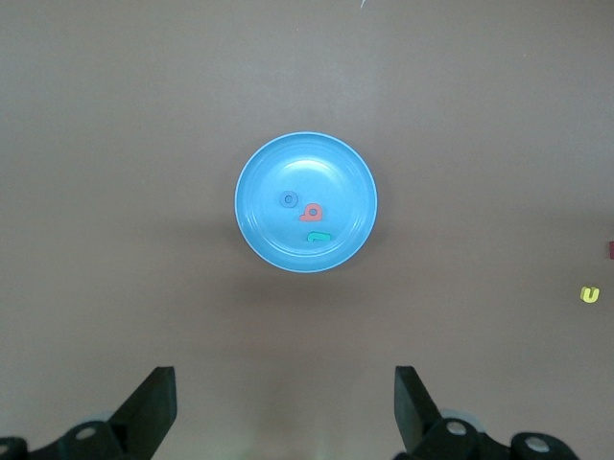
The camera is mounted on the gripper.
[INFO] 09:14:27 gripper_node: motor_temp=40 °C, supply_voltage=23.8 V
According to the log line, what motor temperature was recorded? The recorded motor temperature was 40 °C.
I want to know how far the spot at pixel column 91, row 77 is from the camera. (in cm) approximately 49.6 cm
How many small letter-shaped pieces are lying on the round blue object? Three pieces.
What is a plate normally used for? A plate is normally used for serving or holding food.
How much distance separates the camera from the blue plate @ column 287, row 163 in cm? approximately 52.2 cm
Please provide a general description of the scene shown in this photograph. A round blue plate rests on a plain greyish-brown surface, with a few small letter-shaped pieces lying on it. A yellow letter-shaped piece lies apart towards the right, and part of a reddish object is visible at the right edge. Two dark gripper fingers extend into view from the bottom of the image.
